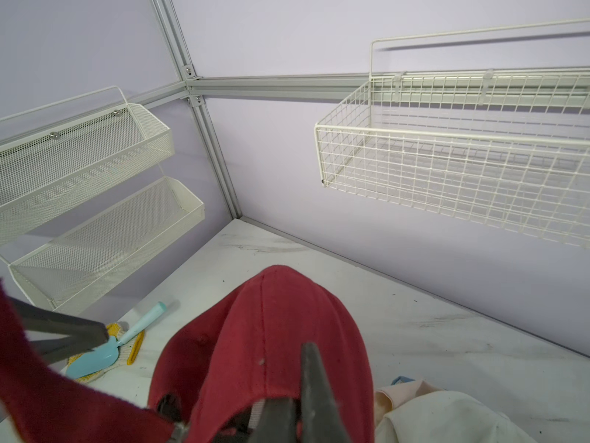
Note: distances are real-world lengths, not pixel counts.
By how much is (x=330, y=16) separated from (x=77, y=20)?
0.47 m

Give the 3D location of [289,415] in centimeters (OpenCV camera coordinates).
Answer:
(-0.1, 4.5, 6.3)

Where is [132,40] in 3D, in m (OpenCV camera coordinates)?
(-0.347, -0.360, 0.520)

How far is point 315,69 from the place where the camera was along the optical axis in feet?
1.37

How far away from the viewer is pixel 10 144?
414 millimetres

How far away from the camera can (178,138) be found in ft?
2.16

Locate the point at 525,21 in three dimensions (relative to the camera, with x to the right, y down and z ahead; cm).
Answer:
(23.8, -19.2, 24.9)

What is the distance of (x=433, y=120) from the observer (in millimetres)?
347

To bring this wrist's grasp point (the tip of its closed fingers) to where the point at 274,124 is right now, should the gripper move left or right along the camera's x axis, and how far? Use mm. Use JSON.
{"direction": "left", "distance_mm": 46}

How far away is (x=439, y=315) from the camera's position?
489 mm

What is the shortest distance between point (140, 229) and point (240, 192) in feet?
0.98

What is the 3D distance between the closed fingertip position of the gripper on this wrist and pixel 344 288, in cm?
49.4

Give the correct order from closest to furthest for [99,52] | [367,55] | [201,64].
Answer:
[367,55] < [99,52] < [201,64]

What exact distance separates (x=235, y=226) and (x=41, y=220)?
1.527 feet

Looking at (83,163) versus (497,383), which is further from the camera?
(83,163)

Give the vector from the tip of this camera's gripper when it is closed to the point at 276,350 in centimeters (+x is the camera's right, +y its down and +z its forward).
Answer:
(-0.8, -0.8, -1.1)

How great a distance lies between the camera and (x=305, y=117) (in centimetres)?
49.2

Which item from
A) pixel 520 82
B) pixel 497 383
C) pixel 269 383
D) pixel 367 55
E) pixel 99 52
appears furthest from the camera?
pixel 99 52

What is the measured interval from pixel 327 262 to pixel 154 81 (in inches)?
22.75

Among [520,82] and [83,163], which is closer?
[520,82]

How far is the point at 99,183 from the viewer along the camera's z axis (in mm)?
427

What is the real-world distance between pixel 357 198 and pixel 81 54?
597mm

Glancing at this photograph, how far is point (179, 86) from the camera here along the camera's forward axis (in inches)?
24.03

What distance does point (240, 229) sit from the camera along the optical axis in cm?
78.9

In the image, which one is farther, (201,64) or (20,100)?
(201,64)

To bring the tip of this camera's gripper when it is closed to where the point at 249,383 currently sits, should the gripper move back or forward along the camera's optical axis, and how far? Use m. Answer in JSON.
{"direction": "back", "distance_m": 0.018}

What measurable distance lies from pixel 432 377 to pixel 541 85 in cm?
41.0
